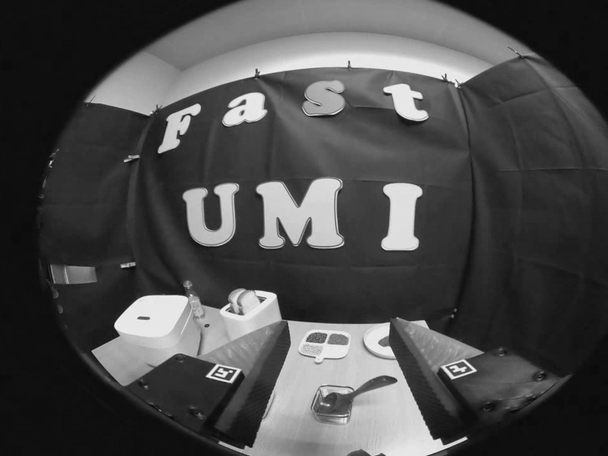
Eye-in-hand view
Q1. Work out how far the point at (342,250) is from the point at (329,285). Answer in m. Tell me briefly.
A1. Estimated: 0.184 m.

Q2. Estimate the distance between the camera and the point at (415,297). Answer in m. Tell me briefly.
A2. It's 0.784 m away.

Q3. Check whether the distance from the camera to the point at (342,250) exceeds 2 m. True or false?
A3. False.

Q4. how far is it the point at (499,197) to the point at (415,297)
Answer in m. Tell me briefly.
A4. That's roughly 0.655 m.

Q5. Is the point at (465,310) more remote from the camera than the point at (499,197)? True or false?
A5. True.

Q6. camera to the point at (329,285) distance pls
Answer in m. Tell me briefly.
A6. 0.827 m, roughly.

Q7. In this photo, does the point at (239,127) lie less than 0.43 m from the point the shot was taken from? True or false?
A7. False.

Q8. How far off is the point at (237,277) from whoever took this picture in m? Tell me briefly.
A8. I'd estimate 0.880 m.

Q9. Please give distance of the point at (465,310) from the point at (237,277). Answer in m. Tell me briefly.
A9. Approximately 1.111 m.

